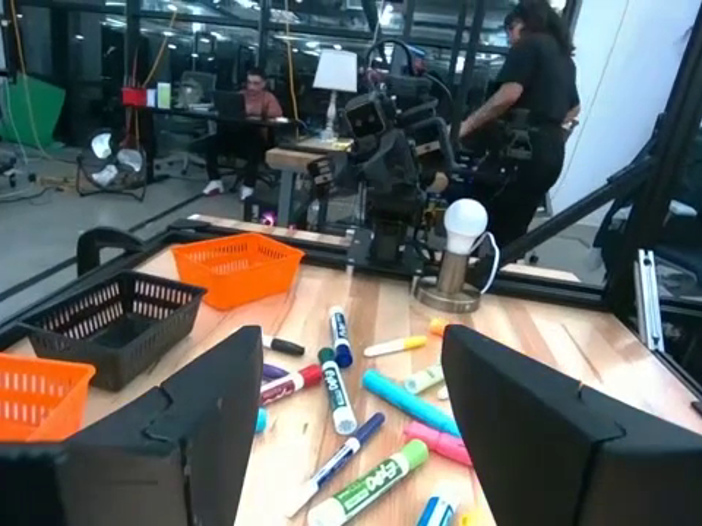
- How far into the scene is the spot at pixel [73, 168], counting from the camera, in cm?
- 447.9 cm
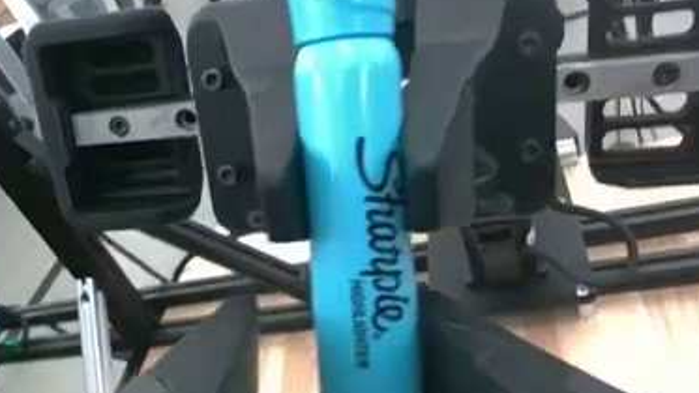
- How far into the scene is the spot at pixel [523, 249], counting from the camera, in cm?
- 48.3 cm
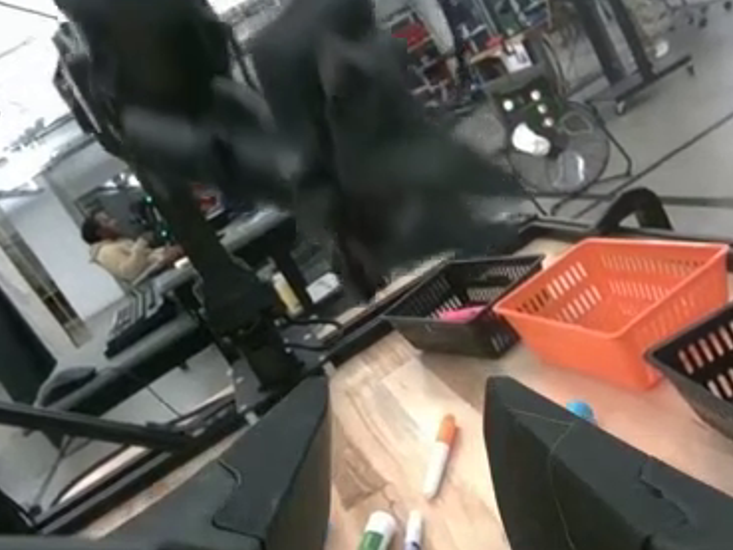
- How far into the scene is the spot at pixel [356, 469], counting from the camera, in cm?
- 53.5 cm
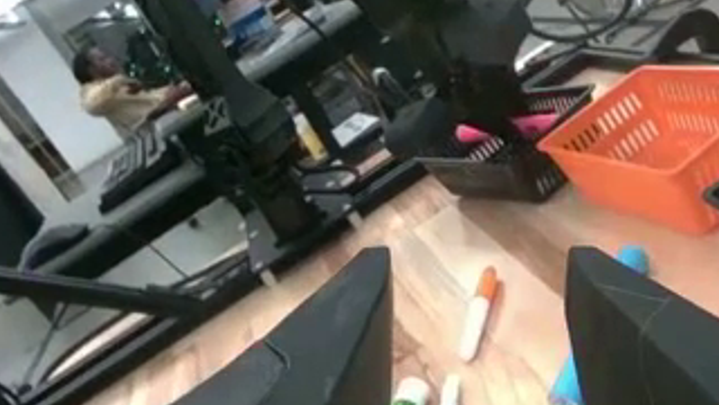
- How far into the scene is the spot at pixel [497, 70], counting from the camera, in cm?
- 56.2 cm
